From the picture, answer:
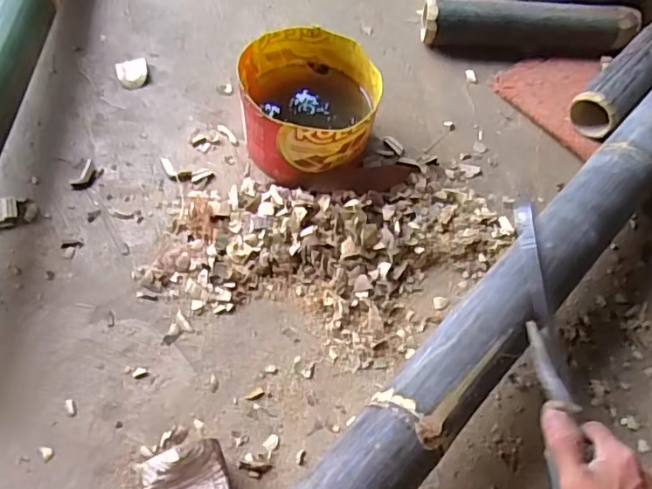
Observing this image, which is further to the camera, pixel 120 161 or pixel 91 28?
pixel 91 28

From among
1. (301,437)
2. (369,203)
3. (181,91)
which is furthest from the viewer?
(181,91)

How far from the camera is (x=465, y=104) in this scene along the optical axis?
27.90 inches

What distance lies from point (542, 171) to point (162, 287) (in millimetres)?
440

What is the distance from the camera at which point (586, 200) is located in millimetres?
530

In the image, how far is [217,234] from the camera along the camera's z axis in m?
0.582

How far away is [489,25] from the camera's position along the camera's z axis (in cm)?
73.5

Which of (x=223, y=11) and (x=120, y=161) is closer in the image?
(x=120, y=161)

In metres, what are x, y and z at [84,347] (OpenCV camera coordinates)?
(-0.226, 0.097, 0.537)

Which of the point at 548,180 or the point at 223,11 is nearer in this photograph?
the point at 548,180

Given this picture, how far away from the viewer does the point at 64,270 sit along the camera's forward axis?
1.874 ft

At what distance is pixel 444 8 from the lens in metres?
0.712

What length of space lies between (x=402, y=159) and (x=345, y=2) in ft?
0.893

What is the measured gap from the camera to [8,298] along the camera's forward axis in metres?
0.552

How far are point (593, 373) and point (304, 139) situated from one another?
0.359 metres

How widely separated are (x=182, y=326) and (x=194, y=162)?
19.0 centimetres

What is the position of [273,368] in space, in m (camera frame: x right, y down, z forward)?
(-0.049, 0.116, 0.541)

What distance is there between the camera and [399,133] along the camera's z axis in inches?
26.87

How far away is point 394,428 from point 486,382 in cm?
8.6

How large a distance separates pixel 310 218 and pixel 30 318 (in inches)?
11.18

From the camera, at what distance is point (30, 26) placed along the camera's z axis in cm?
61.8

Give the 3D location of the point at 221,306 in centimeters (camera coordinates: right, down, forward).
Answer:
(-10.2, 6.0, 56.1)

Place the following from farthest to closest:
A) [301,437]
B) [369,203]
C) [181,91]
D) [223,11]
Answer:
[223,11] → [181,91] → [369,203] → [301,437]
